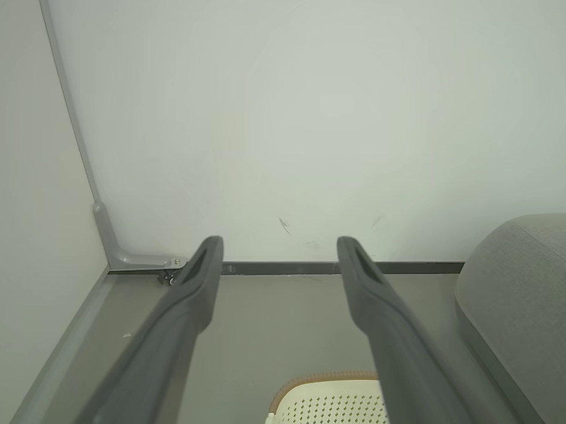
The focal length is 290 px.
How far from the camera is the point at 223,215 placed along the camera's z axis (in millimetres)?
794

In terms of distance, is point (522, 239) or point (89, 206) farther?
point (89, 206)

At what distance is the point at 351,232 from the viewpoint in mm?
839

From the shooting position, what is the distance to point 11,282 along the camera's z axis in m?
0.47

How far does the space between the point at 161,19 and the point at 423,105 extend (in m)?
0.60

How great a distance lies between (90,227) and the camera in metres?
0.71

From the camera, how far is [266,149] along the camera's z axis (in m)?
0.71

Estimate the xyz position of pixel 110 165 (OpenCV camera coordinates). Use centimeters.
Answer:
(-42.5, -11.5, 70.7)

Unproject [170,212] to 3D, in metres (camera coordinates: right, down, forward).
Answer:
(-0.301, 0.000, 0.780)

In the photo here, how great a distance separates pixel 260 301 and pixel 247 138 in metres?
0.43

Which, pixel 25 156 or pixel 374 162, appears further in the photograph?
pixel 374 162

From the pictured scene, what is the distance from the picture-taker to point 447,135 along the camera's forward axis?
27.66 inches

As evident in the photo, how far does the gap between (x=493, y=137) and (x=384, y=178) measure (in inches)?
11.35

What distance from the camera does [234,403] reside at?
572mm

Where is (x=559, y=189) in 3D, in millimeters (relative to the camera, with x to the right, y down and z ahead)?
(801, -65, 795)

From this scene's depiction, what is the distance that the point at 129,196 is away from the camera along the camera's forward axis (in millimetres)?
751

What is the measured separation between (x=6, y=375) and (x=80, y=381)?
166mm

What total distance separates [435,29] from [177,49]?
54.3 centimetres

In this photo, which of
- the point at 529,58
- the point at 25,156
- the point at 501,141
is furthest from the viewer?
the point at 501,141

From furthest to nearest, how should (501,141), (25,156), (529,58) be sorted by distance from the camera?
(501,141), (529,58), (25,156)

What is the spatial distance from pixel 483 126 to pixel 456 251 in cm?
39.5

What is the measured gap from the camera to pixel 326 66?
0.61 meters
